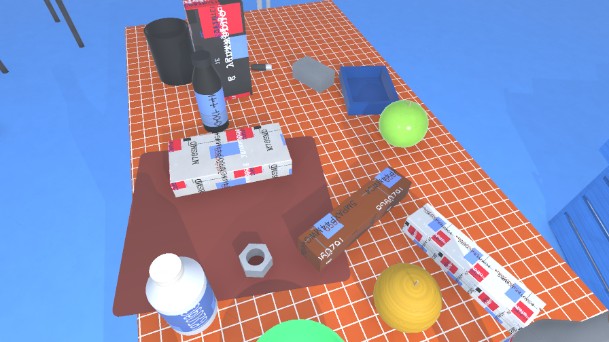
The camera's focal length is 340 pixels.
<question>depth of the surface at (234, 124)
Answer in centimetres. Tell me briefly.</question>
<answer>That's 65.0 centimeters.</answer>
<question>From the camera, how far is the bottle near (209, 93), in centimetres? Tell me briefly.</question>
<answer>Looks like 56.7 centimeters.</answer>
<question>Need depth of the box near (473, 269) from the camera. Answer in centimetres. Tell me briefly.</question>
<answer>43.6 centimeters, roughly.</answer>
